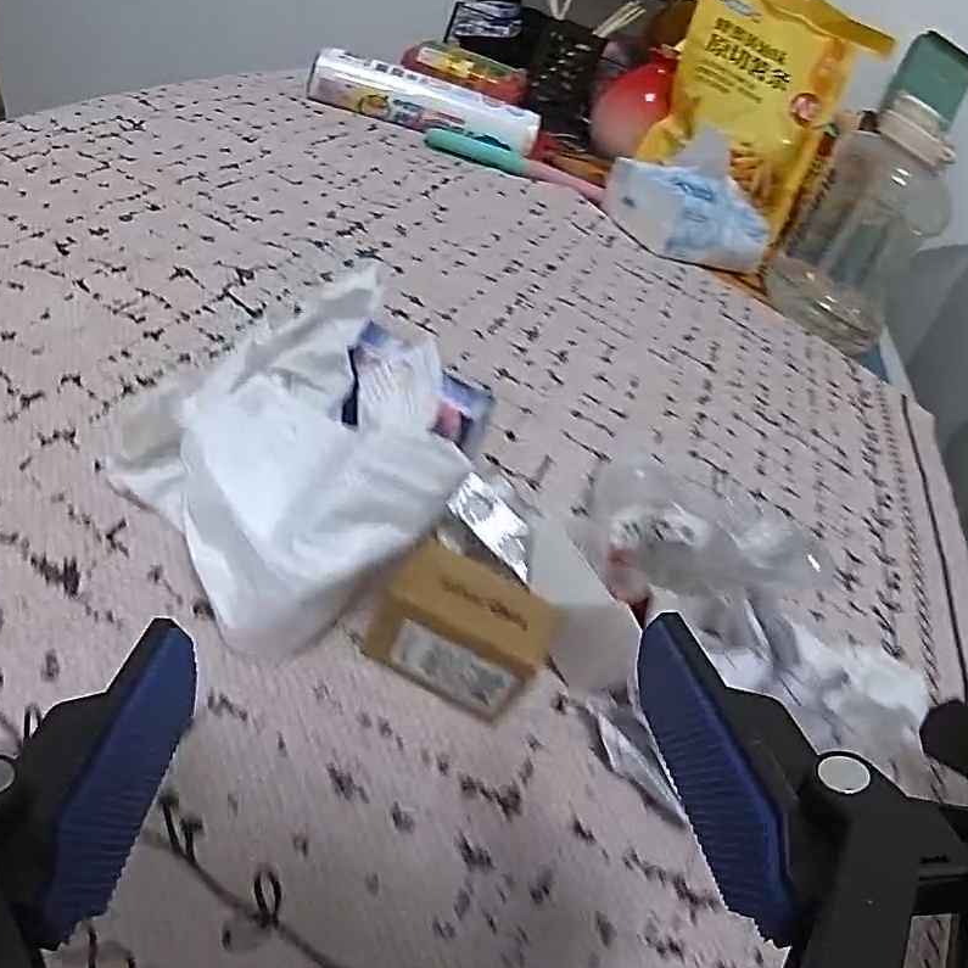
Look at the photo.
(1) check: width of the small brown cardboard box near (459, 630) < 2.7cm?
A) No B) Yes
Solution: A
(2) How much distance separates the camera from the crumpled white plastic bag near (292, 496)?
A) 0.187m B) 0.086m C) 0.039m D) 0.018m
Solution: A
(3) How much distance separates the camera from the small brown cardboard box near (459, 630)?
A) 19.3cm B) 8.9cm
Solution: A
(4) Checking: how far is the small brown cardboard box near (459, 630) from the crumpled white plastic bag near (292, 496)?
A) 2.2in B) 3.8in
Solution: A
